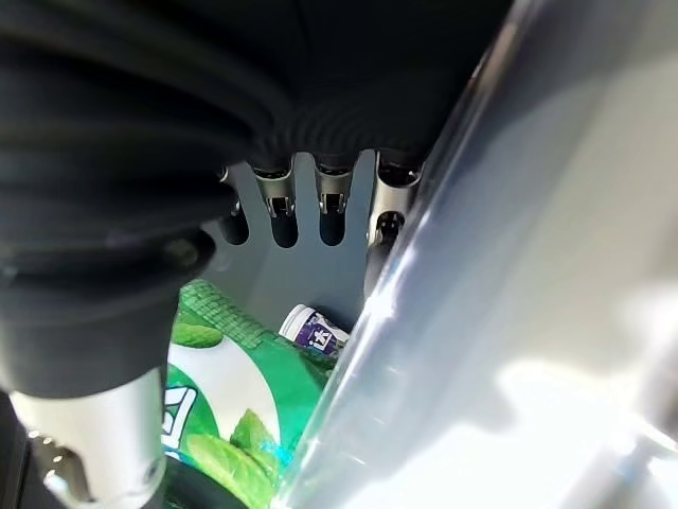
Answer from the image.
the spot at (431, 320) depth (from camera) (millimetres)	90
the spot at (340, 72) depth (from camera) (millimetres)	57
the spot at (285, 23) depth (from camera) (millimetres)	42
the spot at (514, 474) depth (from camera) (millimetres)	80
